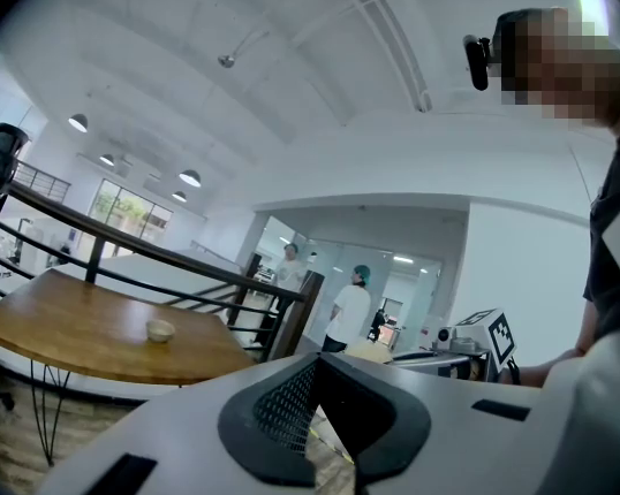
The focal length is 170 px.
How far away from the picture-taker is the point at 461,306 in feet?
2.774

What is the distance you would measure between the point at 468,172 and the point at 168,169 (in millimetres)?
7814

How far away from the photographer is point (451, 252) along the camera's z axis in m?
2.498

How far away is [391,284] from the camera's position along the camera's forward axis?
4130 mm

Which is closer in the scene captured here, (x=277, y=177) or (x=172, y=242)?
(x=277, y=177)

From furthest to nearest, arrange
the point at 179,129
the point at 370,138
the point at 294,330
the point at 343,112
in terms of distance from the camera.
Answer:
the point at 179,129
the point at 343,112
the point at 370,138
the point at 294,330

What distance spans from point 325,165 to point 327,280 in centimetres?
259.3

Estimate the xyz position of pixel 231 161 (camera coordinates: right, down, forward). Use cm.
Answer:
(-221.5, -245.4, 451.4)

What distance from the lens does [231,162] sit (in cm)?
455.2

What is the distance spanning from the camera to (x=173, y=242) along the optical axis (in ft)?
18.763

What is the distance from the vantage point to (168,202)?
555.7 cm

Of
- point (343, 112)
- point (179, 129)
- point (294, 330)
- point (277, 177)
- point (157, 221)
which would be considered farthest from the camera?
point (157, 221)

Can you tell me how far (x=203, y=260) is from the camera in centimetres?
230.9

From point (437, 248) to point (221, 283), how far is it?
3.689m

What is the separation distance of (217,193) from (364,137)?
18.522 feet

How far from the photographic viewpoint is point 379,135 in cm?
187.2

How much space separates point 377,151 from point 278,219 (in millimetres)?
3160

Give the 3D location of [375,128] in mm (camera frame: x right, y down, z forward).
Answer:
(819, -1563, 1972)

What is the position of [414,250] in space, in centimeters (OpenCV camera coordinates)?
(193.0, 2.3, 293.4)

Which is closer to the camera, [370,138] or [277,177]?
[370,138]

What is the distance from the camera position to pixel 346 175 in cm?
195.4

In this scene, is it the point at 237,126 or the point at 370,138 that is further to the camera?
the point at 237,126

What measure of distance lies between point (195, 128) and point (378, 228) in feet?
16.144
